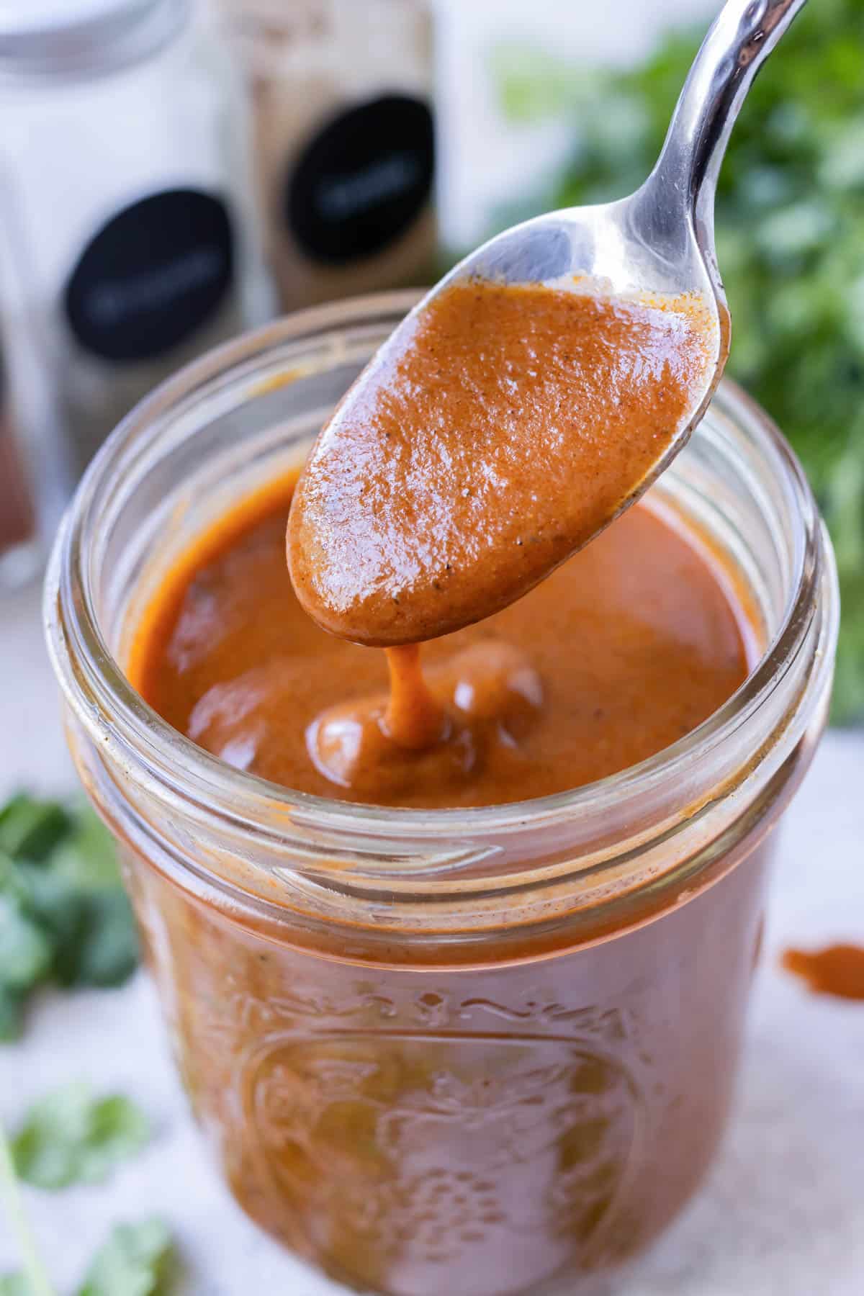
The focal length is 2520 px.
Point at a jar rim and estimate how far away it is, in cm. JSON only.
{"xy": [335, 816], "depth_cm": 22.8}
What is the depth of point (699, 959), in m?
0.254
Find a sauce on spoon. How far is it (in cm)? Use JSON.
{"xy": [486, 453], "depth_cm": 23.9}
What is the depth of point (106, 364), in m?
0.383
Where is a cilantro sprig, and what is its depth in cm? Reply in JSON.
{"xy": [77, 1137], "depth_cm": 30.2}
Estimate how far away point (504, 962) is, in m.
0.237
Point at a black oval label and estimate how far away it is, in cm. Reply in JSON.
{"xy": [152, 275], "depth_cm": 37.5}
